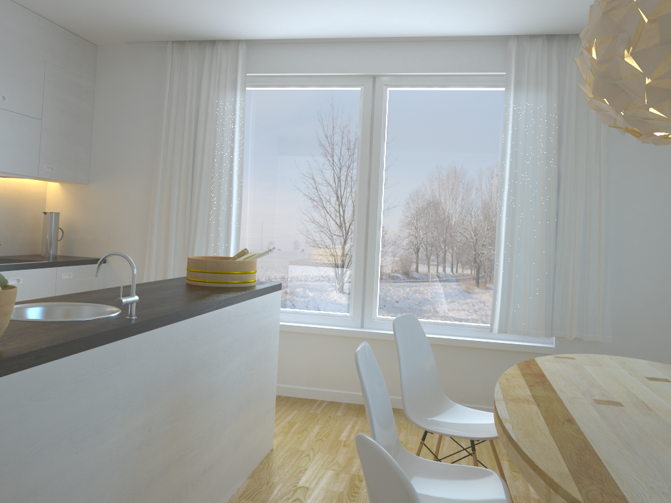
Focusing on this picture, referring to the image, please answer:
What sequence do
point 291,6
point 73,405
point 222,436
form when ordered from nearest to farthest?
point 73,405
point 222,436
point 291,6

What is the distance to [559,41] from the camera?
4.01 m

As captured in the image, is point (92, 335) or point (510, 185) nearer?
point (92, 335)

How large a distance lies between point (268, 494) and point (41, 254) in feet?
9.63

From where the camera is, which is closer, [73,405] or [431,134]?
[73,405]

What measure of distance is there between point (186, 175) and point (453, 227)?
210 cm

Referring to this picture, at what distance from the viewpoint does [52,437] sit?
150 cm

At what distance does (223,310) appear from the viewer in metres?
2.56

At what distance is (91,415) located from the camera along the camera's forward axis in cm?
166

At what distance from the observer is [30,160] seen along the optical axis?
13.5ft

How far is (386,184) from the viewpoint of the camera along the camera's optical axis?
14.4 feet

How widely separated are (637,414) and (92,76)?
4.54 metres

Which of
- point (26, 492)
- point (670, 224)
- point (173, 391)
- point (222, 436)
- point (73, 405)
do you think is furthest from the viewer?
point (670, 224)

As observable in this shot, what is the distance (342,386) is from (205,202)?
174 cm

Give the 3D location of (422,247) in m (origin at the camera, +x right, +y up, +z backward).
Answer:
(0.65, 0.03, -4.36)

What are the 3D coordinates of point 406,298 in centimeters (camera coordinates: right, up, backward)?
(53, -35, -440)

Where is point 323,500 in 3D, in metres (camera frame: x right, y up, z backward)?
(-0.06, -1.17, -2.83)

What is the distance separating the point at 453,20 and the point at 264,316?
2.31m

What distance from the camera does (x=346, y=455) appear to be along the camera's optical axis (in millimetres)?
3393

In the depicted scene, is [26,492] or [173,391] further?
[173,391]

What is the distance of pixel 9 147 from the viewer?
3.92 metres

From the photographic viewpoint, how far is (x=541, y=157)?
401cm

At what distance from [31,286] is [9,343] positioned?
277cm
